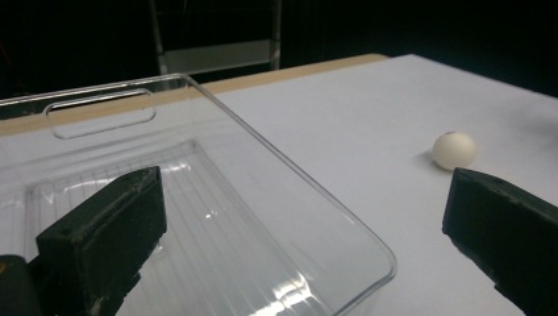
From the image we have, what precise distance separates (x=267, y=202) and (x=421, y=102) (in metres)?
0.341

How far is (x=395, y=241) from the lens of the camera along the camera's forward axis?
22.2 cm

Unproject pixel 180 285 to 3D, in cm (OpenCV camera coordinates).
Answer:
(-6.3, 8.4, 18.6)

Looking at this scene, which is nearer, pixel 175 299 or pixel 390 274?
pixel 390 274

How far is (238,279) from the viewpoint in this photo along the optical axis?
0.190 metres

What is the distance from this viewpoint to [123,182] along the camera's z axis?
0.073 metres

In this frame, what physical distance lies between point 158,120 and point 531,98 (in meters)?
0.586

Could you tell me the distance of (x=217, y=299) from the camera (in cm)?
17.9

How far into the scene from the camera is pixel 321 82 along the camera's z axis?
1.633ft

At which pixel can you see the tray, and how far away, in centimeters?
[217, 217], 23.4 centimeters

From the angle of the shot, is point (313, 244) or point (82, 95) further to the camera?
point (82, 95)

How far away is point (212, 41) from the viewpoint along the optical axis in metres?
1.743

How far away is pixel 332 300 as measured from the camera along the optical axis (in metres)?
0.181

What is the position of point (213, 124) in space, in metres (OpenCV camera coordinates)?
(-0.059, -0.030, 0.263)

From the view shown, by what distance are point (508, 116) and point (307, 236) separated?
41.0 centimetres

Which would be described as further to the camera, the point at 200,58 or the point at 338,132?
the point at 200,58

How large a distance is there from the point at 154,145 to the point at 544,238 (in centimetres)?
32.1

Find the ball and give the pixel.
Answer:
(454, 150)

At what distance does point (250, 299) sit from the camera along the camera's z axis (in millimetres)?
180
